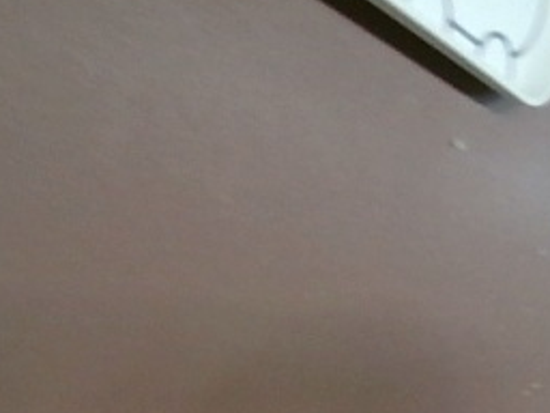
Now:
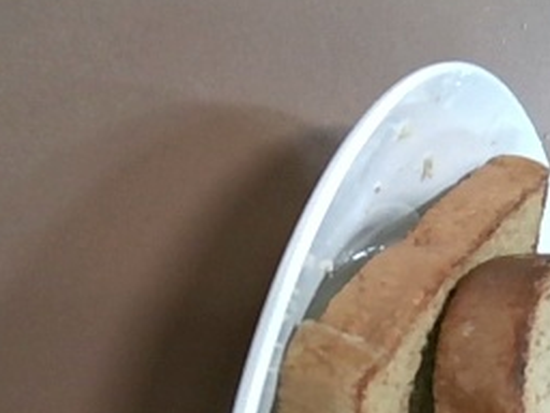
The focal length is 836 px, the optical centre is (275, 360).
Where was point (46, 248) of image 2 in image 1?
out of view
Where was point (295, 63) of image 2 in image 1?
[292, 409]
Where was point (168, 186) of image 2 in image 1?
out of view
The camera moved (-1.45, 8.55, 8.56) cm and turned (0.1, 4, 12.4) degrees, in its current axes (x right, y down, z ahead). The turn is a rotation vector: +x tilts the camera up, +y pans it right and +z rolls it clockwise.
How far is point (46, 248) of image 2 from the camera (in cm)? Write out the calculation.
Same point in image 1: out of view, so can't triangulate
Depth ≈ 13.5 cm
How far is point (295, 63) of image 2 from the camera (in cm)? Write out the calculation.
Same point in image 1: (292, 409)
Lens distortion: small
Without the rotation = (292, 409) rotated by (-0.1, -4, -12.4) degrees = (244, 412)
Disparity in y = 412 − 63 = 349 px
Pixels from centre = 412 − 360 = 52 px
Depth = (focal length × move down − pixels from centre × move ahead) ÷ disparity = (836 × 8.55 − 52 × 8.56) ÷ 349 = (7147.8 − 445.12) ÷ 349 = 6702.68 ÷ 349 = 19.2 cm
